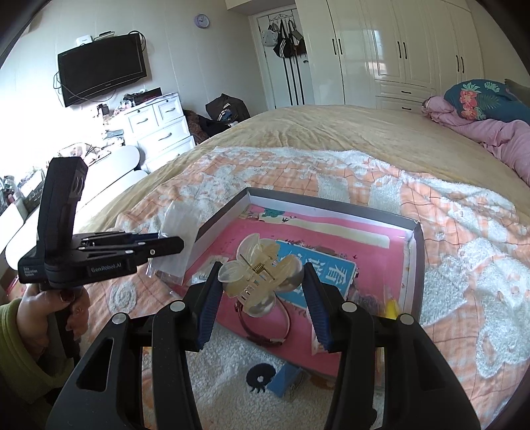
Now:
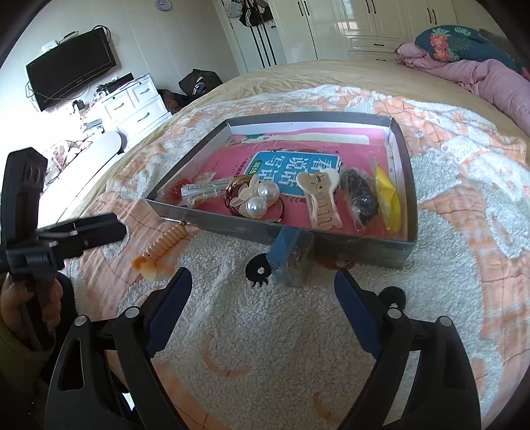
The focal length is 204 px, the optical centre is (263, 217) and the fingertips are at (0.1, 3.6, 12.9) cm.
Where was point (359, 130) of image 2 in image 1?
[382, 230]
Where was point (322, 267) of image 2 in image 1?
[313, 385]
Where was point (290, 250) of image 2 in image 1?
[287, 384]
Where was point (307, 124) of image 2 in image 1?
[331, 213]
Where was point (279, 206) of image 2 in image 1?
[286, 321]
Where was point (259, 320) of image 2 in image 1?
[252, 419]
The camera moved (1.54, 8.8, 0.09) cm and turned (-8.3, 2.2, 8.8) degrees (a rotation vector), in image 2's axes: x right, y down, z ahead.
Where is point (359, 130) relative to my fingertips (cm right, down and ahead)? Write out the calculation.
In image 1: (382, 230)
Lens distortion: too large to triangulate
Estimated depth ≈ 27.0 cm
Right of the camera ≈ 14.9 cm
Down from the camera ≈ -13.5 cm
From the fingertips = (right, down, depth) - fingertips = (14.9, -13.5, 27.0) - (0.1, 3.6, 12.9) = (14.8, -17.1, 14.1) cm
Would the fingertips close on that exact spot? no
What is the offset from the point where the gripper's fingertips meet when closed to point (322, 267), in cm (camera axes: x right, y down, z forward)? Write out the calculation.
In image 1: (313, 385)
Lens distortion: too large to triangulate
Estimated depth ≈ 16.2 cm
Right of the camera ≈ 4.9 cm
Down from the camera ≈ 4.1 cm
From the fingertips = (right, down, depth) - fingertips = (4.9, 4.1, 16.2) - (0.1, 3.6, 12.9) = (4.8, 0.5, 3.3) cm
Would the fingertips close on that exact spot? no
